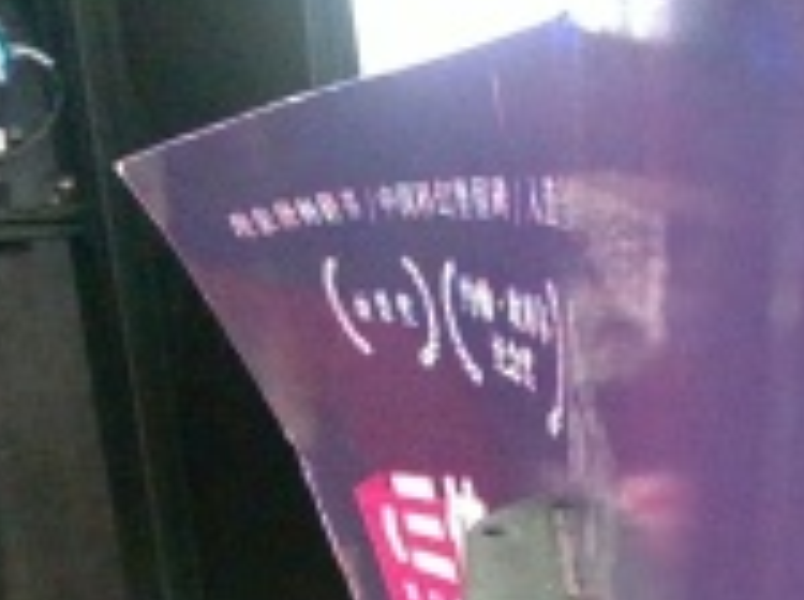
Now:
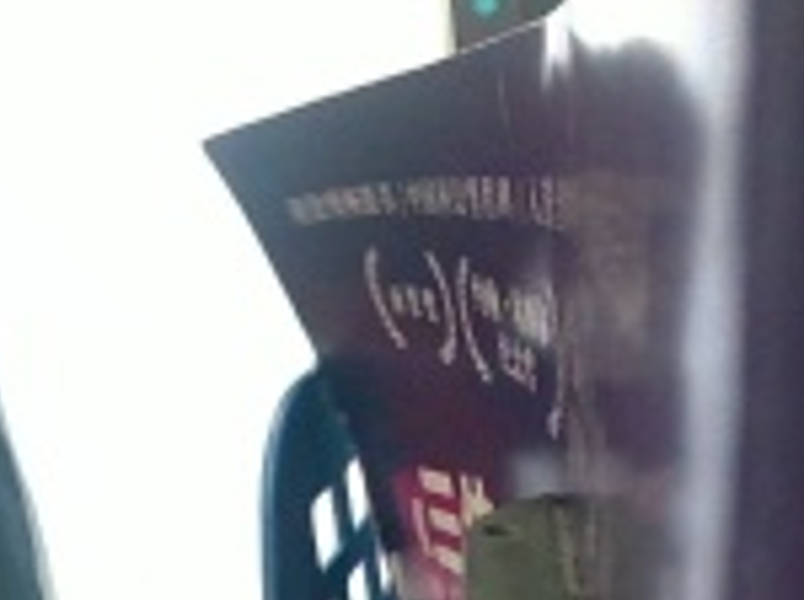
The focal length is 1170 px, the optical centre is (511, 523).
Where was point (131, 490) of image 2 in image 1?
hidden
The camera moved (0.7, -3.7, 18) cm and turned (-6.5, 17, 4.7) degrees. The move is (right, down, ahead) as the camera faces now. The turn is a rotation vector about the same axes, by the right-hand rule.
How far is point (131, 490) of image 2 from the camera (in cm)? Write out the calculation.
In image 1: hidden, so can't triangulate
Estimated depth: about 182.4 cm
